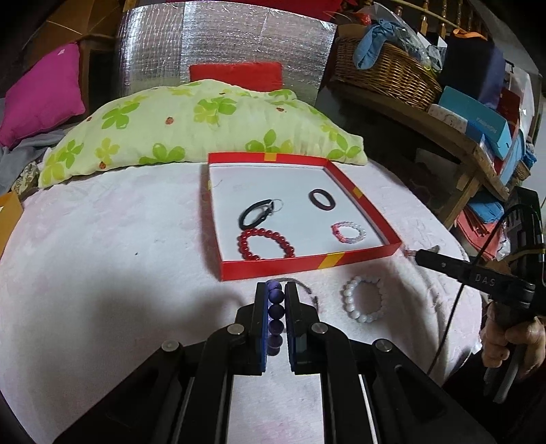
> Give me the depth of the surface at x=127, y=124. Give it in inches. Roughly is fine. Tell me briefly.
The camera is 12 in from the surface at x=127, y=124.
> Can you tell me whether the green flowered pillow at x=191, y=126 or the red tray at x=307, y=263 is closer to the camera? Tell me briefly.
The red tray is closer.
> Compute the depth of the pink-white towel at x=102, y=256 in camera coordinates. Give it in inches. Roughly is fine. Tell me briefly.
That's 8 in.
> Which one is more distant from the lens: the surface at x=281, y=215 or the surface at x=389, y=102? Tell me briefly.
Probably the surface at x=389, y=102.
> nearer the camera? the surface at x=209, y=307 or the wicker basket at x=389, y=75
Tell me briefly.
The surface at x=209, y=307, I think.
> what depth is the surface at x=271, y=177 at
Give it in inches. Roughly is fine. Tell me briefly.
I'd estimate 15 in.
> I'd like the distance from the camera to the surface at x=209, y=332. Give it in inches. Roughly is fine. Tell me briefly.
The depth is 7 in.
